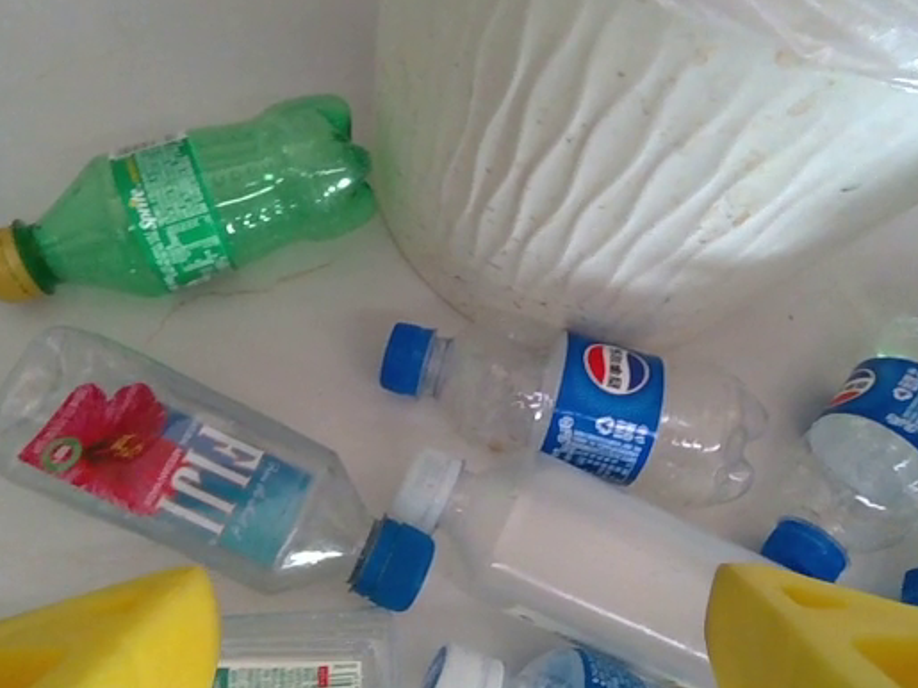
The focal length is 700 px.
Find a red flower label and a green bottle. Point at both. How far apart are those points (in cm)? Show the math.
Red flower label: at (102, 444), depth ≈ 23.7 cm
Green bottle: at (154, 218), depth ≈ 27.1 cm
Gap in the image plane ≈ 8.3 cm
Depth gap = 27.1 − 23.7 = 3.4 cm
Distance = √(gap in the image plane² + depth gap²) = √(8.3² + 3.4²) = 9.0 cm
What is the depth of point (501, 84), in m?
0.206
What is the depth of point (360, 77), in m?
0.385
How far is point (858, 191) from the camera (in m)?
0.197
